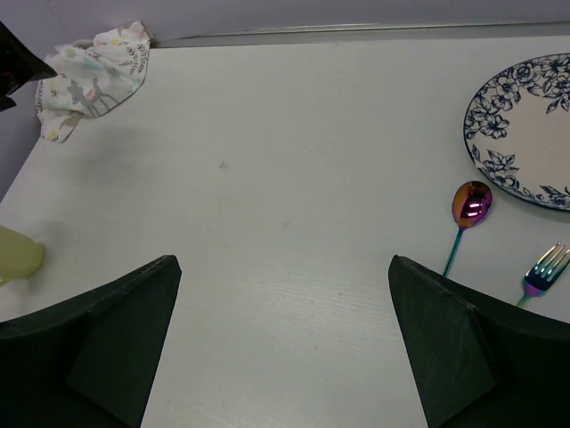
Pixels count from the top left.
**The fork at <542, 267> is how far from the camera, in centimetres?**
I'd estimate 35.9 centimetres.

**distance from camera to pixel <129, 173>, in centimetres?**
I'd estimate 60.9 centimetres.

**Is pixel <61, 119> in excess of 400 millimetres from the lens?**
Yes

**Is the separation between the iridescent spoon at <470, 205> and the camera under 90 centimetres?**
Yes

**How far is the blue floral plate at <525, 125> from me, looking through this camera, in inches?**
Looks like 16.7 inches.

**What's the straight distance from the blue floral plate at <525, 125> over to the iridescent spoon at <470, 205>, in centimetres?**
Roughly 13.5 centimetres.

